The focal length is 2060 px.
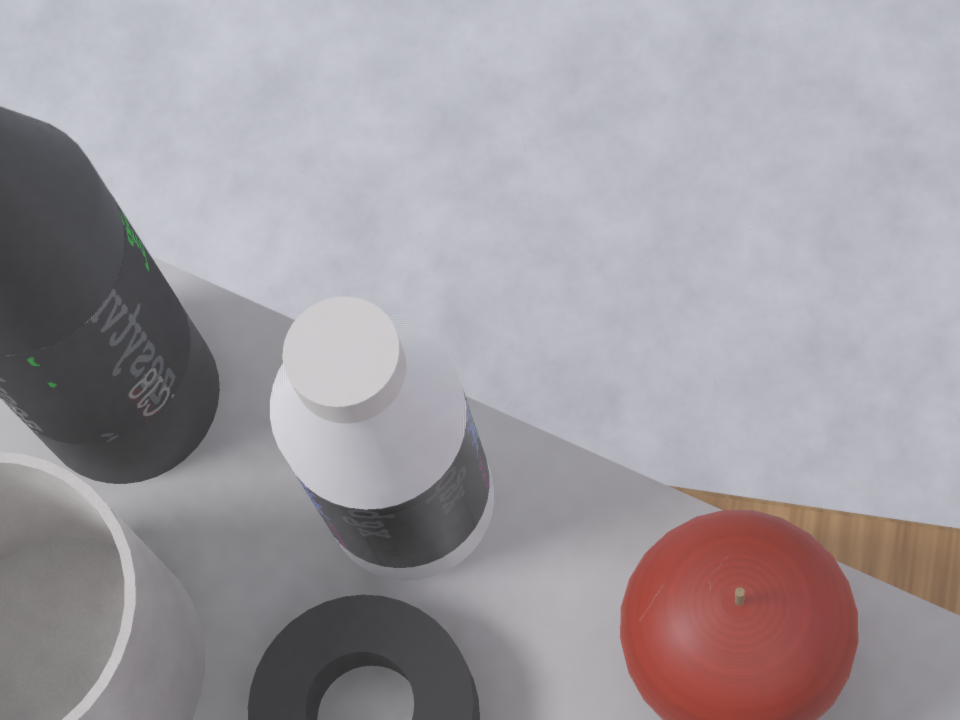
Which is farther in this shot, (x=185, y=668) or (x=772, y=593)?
(x=185, y=668)

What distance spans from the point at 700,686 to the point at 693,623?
0.057 ft

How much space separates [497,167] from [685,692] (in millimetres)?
1099

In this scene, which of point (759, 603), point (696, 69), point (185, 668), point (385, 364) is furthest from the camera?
point (696, 69)

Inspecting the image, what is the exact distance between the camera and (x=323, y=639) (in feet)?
2.00

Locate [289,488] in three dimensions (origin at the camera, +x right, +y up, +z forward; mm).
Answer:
(-60, -40, 648)

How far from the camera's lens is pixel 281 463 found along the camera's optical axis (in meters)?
0.65

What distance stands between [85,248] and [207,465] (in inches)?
5.53

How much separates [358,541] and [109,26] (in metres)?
1.20

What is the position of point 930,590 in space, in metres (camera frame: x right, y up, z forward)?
(0.135, -0.069, 0.617)

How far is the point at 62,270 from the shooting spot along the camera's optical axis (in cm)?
52.5

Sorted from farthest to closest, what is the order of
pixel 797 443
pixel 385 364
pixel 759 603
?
1. pixel 797 443
2. pixel 759 603
3. pixel 385 364

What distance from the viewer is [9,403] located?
59.7 cm

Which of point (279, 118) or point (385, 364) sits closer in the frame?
point (385, 364)

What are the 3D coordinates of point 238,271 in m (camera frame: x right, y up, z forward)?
(-0.190, 0.070, 1.624)

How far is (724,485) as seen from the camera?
1.52 m

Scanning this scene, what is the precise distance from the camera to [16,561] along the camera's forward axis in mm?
645

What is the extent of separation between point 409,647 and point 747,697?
0.347 feet

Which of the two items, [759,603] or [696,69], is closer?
[759,603]

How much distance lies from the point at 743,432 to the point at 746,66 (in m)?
0.31

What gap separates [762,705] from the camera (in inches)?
21.96

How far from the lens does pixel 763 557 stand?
0.56 metres

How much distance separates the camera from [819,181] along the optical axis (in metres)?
1.60
